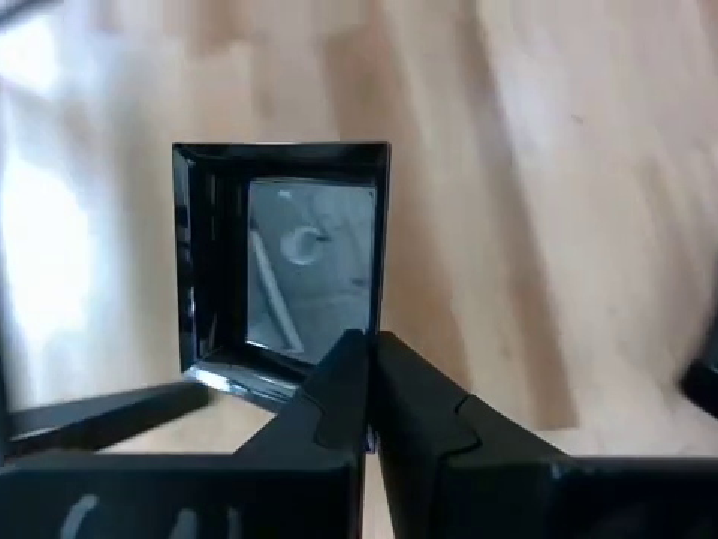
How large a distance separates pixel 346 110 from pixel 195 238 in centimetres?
17.1

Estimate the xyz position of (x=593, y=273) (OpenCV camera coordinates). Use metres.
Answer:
(0.109, 0.002, 0.232)

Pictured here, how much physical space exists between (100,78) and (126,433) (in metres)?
0.246

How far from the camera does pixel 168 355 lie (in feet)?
0.973

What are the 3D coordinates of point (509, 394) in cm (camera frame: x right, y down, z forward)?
(7.3, 6.1, 24.0)

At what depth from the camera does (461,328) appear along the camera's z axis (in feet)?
0.813

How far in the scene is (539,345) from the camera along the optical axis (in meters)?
0.237

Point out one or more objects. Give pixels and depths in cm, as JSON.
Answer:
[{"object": "square glossy black mini plate", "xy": [283, 256], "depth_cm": 13.0}]

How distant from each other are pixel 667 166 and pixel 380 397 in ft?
0.672

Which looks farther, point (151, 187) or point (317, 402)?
point (151, 187)

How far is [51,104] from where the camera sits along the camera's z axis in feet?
1.103

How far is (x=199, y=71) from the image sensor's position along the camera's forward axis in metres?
0.301

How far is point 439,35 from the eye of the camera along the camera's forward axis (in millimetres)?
259

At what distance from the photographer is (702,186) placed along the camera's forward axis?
222 millimetres

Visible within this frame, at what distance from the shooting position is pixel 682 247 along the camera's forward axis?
0.223 m

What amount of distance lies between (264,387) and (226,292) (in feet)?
0.094

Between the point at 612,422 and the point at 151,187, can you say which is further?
the point at 151,187

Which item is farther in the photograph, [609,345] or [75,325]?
[75,325]
